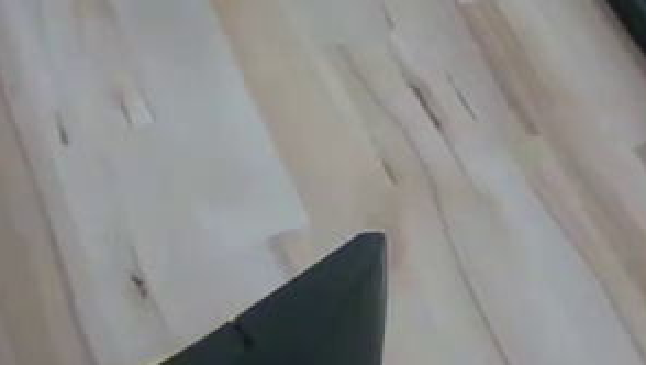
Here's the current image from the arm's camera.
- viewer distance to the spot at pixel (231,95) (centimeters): 35
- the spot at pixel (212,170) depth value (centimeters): 33
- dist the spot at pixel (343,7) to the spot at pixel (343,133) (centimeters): 8
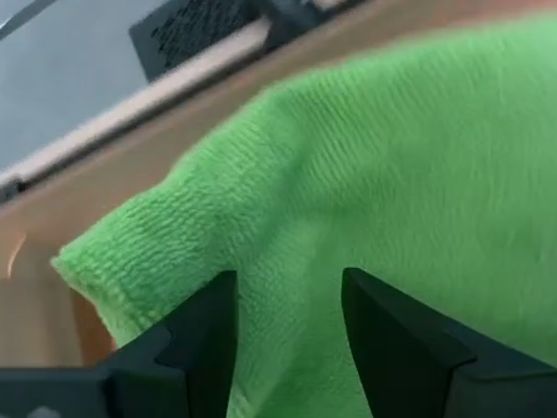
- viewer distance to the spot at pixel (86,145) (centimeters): 19
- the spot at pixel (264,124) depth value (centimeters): 11
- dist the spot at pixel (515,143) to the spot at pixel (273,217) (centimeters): 6
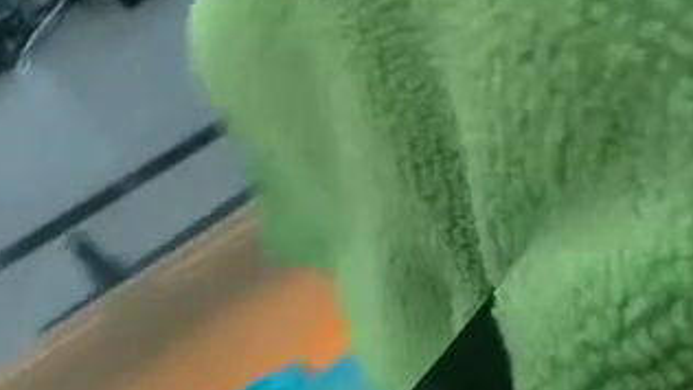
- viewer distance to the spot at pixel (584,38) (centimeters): 6
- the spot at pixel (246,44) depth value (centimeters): 11
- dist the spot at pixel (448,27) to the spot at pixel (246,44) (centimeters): 4
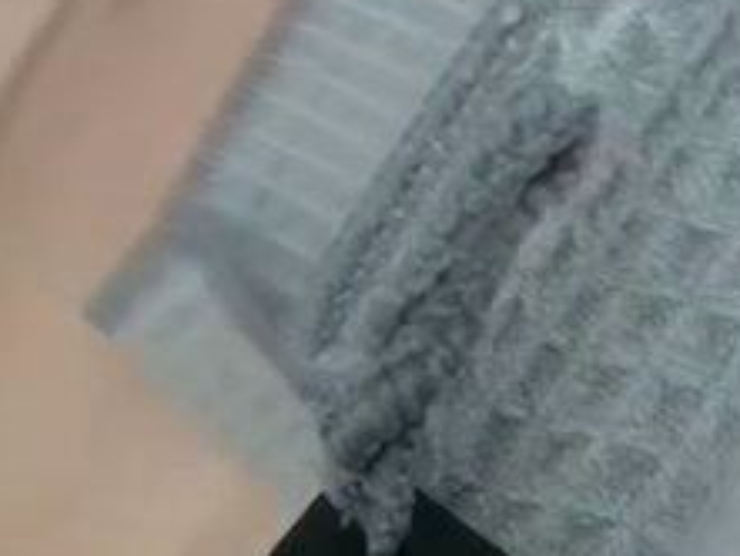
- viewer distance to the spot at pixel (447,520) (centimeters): 10
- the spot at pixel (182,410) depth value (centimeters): 19
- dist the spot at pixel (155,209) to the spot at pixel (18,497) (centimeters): 6
